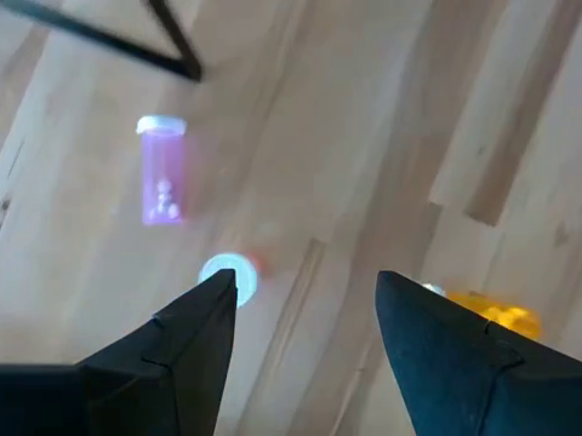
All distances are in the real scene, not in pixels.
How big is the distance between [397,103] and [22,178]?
0.254 m

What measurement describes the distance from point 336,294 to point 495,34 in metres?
0.191

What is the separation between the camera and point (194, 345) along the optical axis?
0.216ft

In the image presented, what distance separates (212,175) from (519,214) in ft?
0.637

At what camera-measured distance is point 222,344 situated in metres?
0.086

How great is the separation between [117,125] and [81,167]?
0.037 metres

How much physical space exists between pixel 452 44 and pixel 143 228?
230 mm

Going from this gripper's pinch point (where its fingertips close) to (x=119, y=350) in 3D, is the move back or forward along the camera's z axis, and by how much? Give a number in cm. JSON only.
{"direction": "back", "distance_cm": 4.8}

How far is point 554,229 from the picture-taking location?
246 mm

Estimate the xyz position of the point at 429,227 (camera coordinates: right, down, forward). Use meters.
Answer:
(0.087, 0.006, 0.249)

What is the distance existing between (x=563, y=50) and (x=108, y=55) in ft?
0.951

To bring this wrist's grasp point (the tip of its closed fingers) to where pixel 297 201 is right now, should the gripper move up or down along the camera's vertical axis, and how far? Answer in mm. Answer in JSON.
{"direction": "up", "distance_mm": 30}

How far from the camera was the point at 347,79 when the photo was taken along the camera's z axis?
9.90 inches

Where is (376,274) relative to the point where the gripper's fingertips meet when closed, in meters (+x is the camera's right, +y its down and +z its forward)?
(0.047, 0.016, 0.140)

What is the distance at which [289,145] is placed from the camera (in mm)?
253

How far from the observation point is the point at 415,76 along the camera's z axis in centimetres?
25.0

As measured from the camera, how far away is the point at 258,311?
0.829 ft

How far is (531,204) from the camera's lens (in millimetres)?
246

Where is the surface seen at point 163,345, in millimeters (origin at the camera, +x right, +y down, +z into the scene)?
(-21, 21, 63)

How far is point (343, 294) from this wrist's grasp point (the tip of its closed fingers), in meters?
0.147

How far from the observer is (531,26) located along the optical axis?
9.71 inches

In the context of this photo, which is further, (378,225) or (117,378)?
(378,225)

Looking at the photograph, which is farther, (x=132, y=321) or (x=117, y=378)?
(x=132, y=321)

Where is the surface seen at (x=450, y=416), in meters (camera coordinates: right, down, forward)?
(0.029, 0.036, 0.072)
